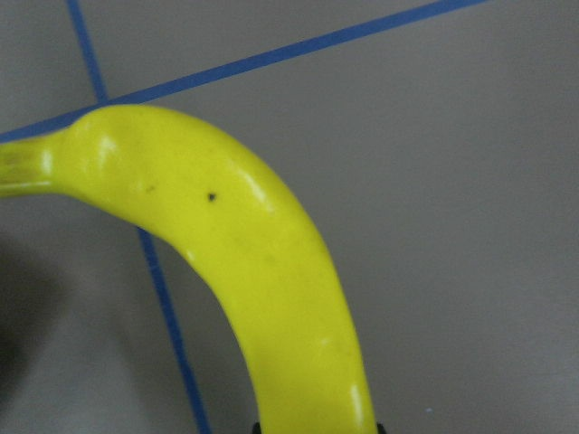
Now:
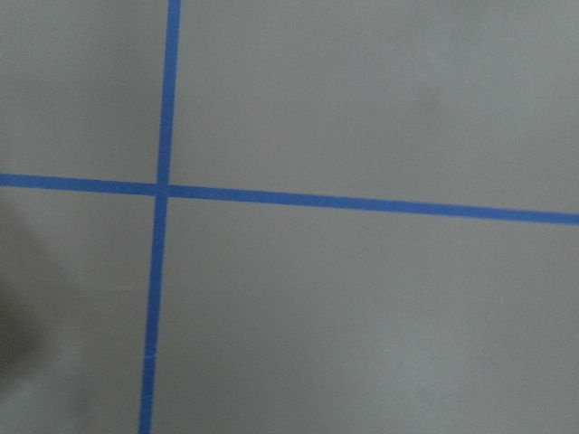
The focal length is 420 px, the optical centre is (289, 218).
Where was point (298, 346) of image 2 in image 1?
hidden
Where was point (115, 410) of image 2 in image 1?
[138, 328]
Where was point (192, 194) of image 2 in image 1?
[139, 99]
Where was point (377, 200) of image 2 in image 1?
[325, 34]
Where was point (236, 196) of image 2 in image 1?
[180, 85]
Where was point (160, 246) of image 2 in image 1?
hidden
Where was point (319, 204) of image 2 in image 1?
[265, 62]
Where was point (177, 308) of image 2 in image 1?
hidden
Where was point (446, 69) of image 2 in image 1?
out of view
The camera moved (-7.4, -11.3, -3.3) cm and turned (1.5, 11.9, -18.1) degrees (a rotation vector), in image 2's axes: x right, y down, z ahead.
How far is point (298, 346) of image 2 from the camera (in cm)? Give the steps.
In image 1: hidden, so can't triangulate
Estimated depth ≈ 36.1 cm
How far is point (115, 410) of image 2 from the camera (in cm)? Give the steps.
In image 1: (138, 328)
Lens distortion: small
Corrected for the turn = (138, 328) rotated by (-1.5, -11.9, 18.1) degrees = (-4, 279)
Shift in y = 279 - 410 = -131 px
Pixels from centre = 279 - 218 = 61 px
Depth = (focal length * move down - pixels from centre * move ahead) / shift = (420 * (-11.3) - 61 * (-3.3)) / (-131) = (-4746 - (-201.3)) / (-131) = -4544.7 / (-131) = 34.7 cm
